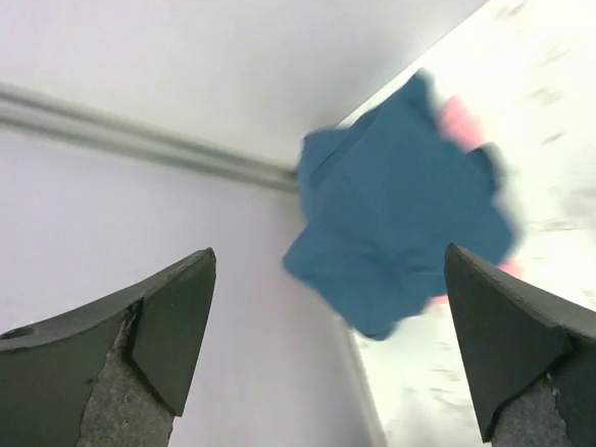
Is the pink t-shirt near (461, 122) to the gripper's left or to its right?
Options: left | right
right
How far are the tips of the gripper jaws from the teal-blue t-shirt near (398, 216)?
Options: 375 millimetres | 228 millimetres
228 millimetres
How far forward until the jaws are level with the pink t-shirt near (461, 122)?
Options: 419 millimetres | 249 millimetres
249 millimetres
